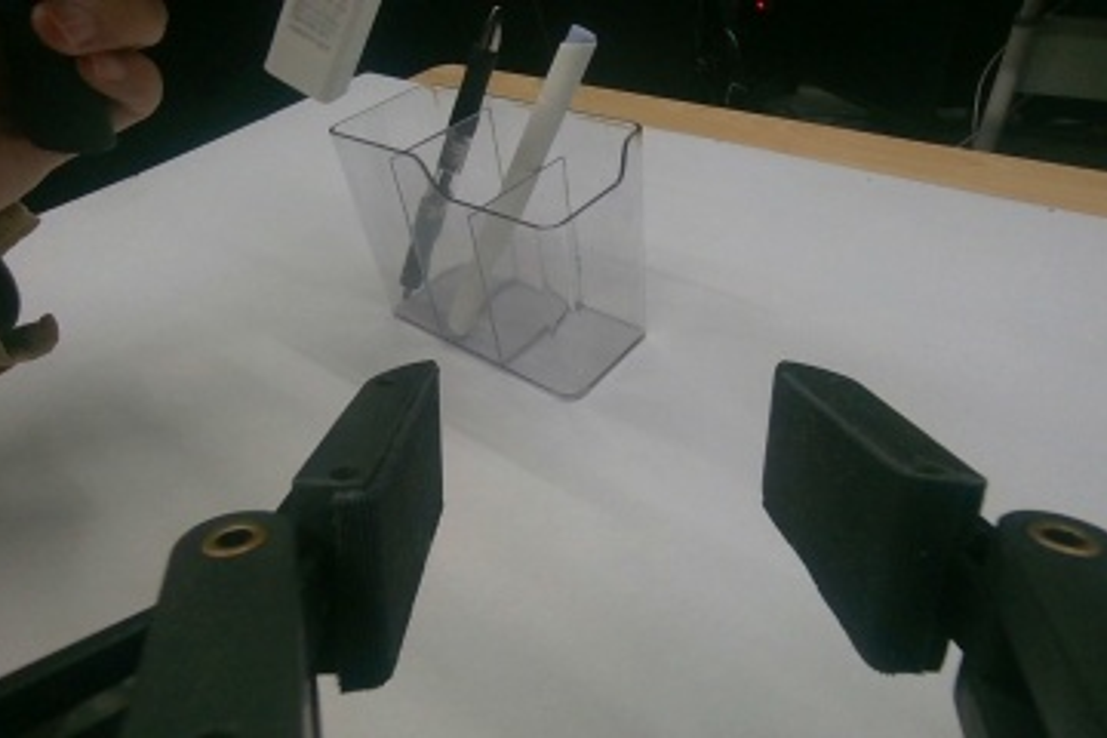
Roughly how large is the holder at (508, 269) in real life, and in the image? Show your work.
Physical size ≈ 11.7 cm
Edges: (488, 99), (488, 358)
Apparent size = 358 − 99 = 259 px
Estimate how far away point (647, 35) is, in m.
1.490
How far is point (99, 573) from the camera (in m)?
0.253
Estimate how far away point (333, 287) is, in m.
0.387
